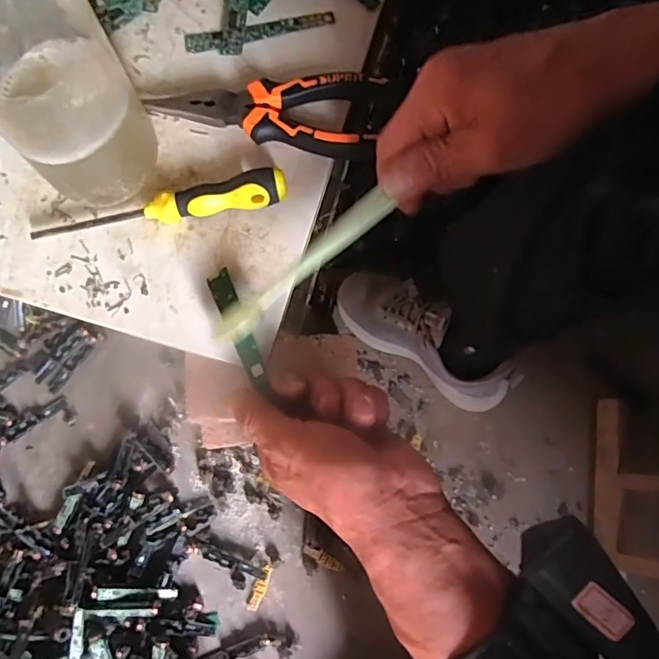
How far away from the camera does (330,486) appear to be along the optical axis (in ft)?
0.79

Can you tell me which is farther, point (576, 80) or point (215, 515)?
point (215, 515)

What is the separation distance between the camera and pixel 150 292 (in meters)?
0.31

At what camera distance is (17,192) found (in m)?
0.33

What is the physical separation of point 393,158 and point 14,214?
0.779 ft

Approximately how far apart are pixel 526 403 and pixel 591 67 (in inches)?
21.11

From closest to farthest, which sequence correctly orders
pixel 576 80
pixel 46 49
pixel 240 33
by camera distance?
pixel 576 80 < pixel 46 49 < pixel 240 33

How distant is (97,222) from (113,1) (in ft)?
0.54

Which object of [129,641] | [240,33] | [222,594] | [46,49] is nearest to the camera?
[46,49]

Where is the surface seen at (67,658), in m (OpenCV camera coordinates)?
(-0.320, 0.404, 0.598)

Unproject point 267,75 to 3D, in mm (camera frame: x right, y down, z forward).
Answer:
(-42, -168, 357)

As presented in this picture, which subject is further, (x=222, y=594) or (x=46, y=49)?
(x=222, y=594)

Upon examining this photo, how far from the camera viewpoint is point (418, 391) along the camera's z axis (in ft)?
2.40

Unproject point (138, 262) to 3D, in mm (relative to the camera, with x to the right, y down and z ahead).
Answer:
(-118, -41, 319)

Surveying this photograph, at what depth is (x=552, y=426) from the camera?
707 millimetres

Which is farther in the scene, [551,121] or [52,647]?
[52,647]

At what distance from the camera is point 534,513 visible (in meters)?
0.69

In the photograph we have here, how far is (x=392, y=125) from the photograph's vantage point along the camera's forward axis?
283 mm

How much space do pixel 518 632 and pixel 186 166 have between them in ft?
1.02

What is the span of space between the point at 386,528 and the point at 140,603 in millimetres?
524

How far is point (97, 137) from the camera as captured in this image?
274 millimetres

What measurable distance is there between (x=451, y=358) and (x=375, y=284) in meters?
0.15

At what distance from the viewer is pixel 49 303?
0.31 meters
